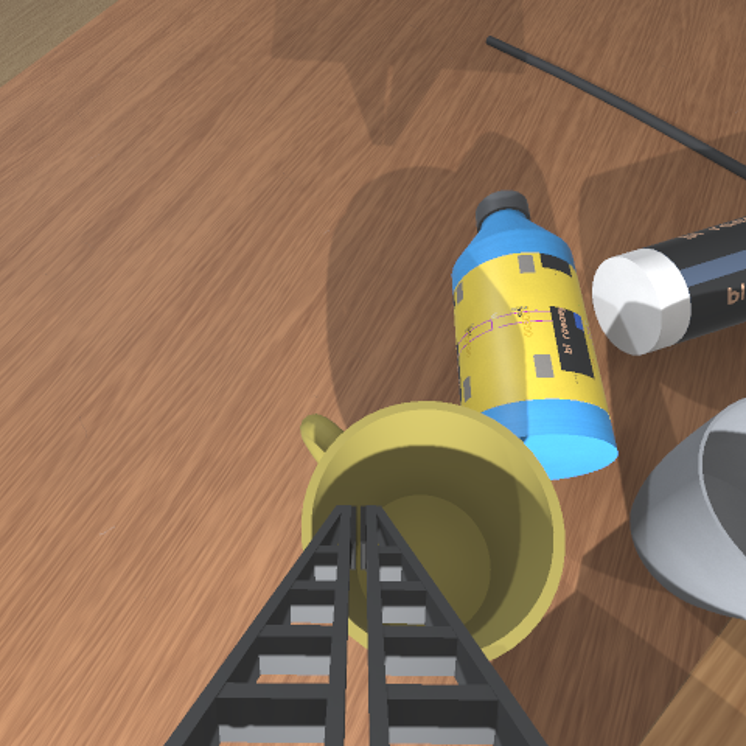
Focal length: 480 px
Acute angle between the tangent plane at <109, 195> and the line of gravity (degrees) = 90
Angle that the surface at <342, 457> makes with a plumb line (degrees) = 2
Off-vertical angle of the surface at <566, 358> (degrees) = 72
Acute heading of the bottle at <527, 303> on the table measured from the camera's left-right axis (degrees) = 89
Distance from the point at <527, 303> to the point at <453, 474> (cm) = 8
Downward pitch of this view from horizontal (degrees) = 61
